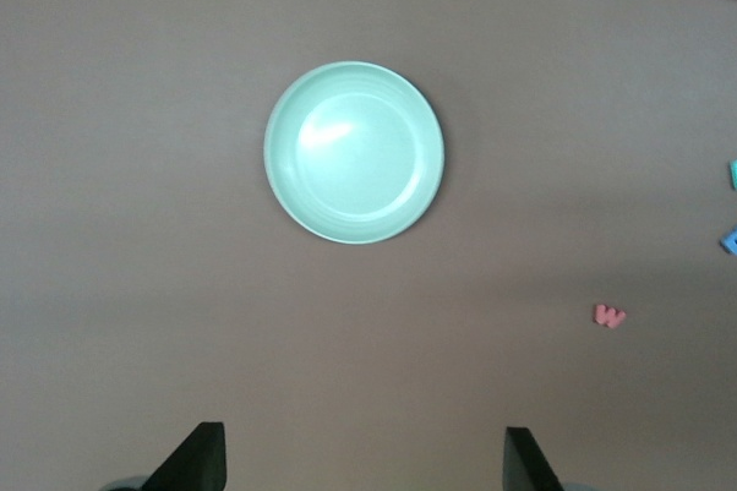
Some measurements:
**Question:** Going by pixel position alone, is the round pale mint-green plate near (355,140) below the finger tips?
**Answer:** no

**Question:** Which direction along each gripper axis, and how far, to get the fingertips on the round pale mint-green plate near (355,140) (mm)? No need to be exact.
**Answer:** 37 millimeters left / 179 millimeters up / 401 millimeters forward

